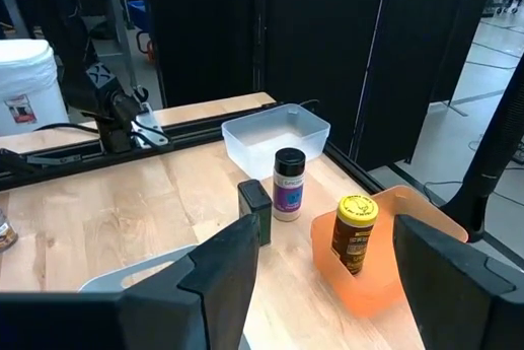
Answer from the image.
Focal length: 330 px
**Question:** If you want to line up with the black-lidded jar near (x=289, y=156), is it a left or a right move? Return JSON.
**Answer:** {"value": "left"}

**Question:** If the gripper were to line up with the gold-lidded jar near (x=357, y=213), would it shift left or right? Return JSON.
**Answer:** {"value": "right"}

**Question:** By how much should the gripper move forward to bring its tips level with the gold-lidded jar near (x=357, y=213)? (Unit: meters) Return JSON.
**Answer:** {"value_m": 0.248}

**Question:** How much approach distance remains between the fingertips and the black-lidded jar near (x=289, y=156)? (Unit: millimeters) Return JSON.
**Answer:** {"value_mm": 350}

